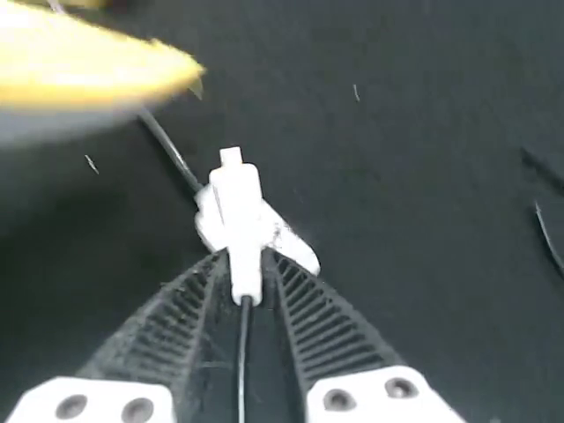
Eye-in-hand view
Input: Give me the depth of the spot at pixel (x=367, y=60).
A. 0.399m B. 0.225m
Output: B. 0.225m
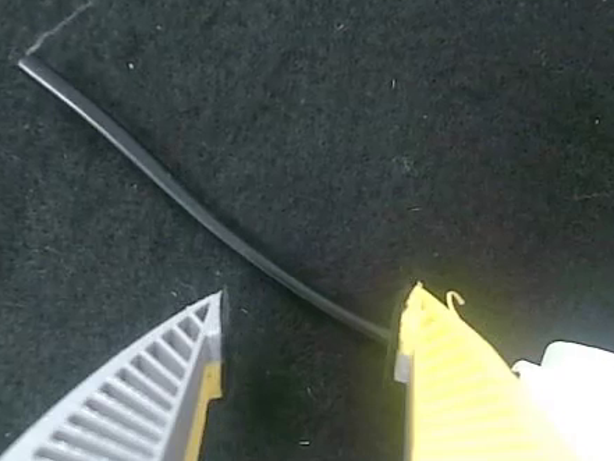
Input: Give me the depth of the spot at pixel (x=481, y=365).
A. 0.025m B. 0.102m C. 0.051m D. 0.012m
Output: B. 0.102m
